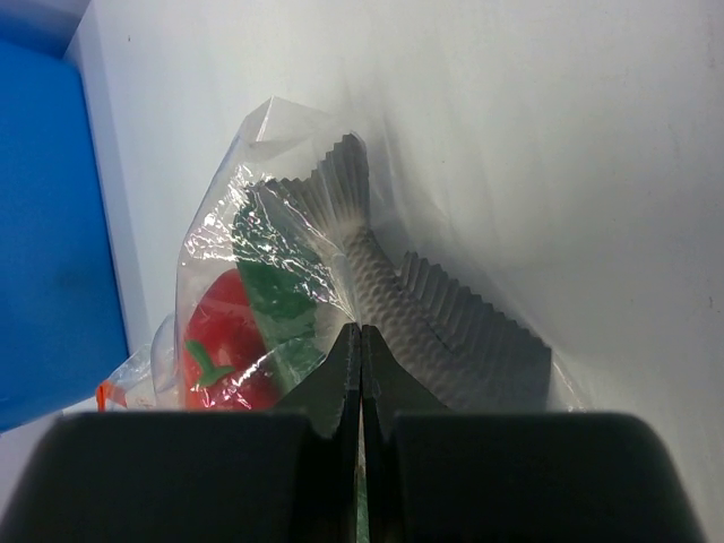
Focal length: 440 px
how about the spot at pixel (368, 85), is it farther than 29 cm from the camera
Nope.
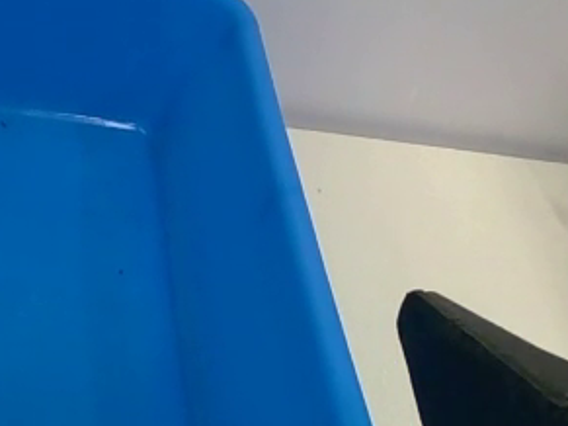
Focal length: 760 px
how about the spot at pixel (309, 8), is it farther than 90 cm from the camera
Nope.
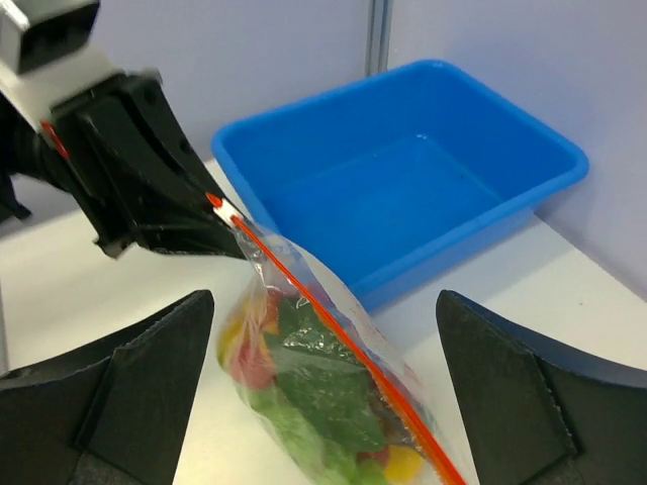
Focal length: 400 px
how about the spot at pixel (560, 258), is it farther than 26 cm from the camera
Yep.
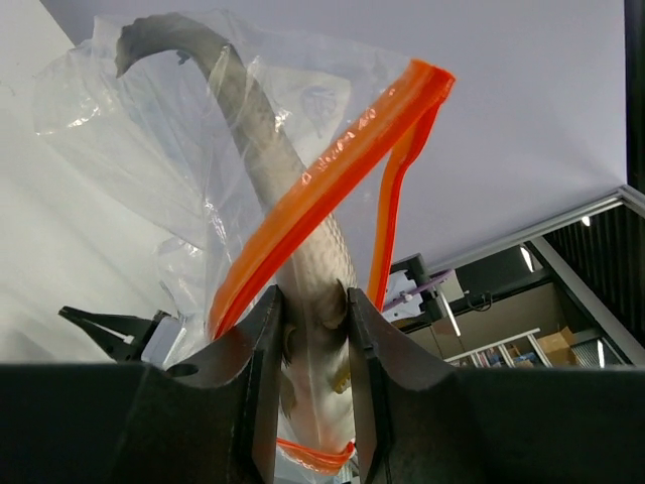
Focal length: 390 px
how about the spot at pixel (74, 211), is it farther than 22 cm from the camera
Yep.
